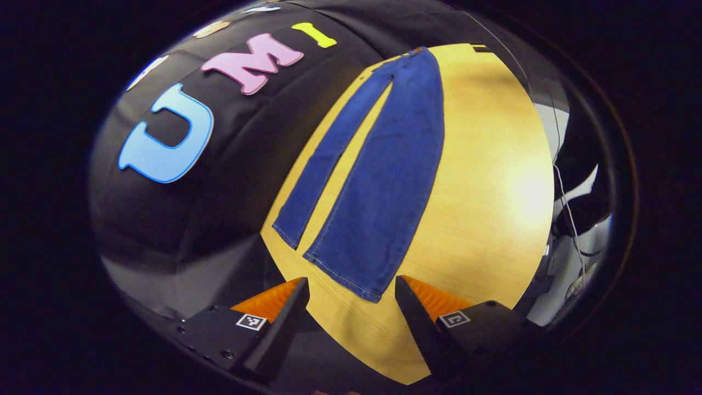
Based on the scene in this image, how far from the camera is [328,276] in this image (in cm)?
27.4

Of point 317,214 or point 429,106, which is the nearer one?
point 429,106

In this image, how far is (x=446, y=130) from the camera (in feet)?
0.737

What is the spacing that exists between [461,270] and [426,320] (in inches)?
3.89

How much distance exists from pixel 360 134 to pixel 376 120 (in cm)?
5.7

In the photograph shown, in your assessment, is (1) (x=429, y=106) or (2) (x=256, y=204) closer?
(1) (x=429, y=106)

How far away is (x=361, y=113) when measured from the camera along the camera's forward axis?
0.471 metres

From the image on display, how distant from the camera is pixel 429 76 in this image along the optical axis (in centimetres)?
31.0

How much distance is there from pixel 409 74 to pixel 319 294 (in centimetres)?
67.1

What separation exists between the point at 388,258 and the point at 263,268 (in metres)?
0.540

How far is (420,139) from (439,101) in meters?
0.116

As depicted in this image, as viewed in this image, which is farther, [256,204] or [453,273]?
[256,204]

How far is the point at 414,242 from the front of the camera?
0.648ft

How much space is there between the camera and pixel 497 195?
141 millimetres

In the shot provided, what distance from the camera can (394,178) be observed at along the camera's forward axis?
265mm

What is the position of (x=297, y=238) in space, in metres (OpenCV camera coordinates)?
(-0.124, 0.103, 0.391)

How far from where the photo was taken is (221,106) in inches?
14.37

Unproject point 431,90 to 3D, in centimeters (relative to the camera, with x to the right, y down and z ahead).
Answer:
(18.0, -27.5, 28.3)

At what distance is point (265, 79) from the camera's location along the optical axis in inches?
16.76

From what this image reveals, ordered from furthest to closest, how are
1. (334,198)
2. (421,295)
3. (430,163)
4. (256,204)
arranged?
(256,204)
(334,198)
(430,163)
(421,295)

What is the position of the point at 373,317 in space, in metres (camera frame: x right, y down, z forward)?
(0.031, 0.175, 0.180)

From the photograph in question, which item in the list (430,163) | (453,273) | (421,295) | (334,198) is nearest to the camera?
(421,295)

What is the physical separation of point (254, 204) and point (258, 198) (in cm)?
2.7
